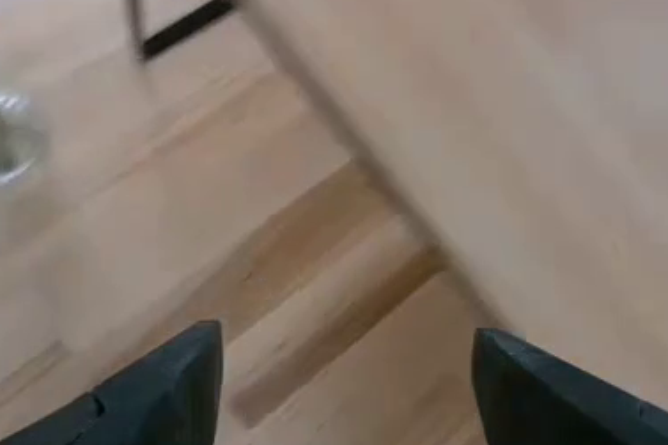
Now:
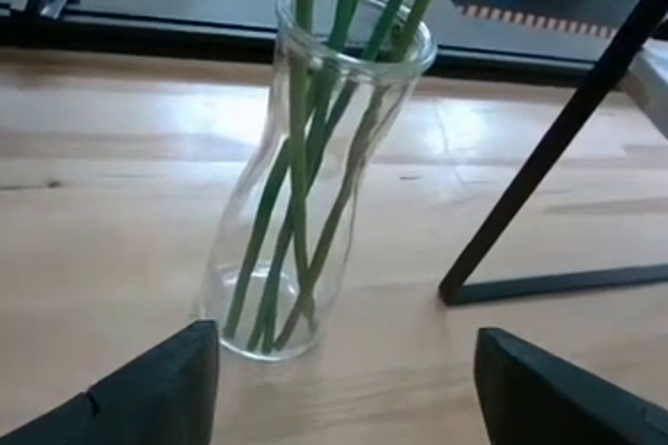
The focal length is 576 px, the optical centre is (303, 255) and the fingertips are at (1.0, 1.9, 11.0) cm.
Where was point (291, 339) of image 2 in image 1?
[20, 154]
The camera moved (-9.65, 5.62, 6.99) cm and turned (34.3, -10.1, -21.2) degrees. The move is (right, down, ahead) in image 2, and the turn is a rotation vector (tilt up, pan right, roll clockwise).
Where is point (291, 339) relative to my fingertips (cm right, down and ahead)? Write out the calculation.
Match in image 1: (20, 154)
Lens distortion: small
Without the rotation = (20, 154) rotated by (-34.3, 10.1, 21.2) degrees = (120, 424)
Disparity in x = 120 - 291 = -171 px
Pixels from centre = 120 - 303 = -183 px
Depth = (focal length × move right - pixels from centre × move ahead) / disparity = (576 × (-9.65) - (-183) × 6.99) / (-171) = (-5558.4 - (-1279.17)) / (-171) = -4279.23 / (-171) = 25.0 cm
Right of the camera = (x - centre x) × depth / focal length = (291 - 303) × 25.0 / 576 = -0.5 cm
Down from the camera = (y - centre y) × depth / focal length = (339 - 255) × 25.0 / 576 = 3.6 cm
From the fingertips = (right, down, depth) - fingertips = (-0.5, 3.6, 25.0) - (1.0, 1.9, 11.0) = (-1.5, 1.7, 14.0) cm
Between the fingers? no
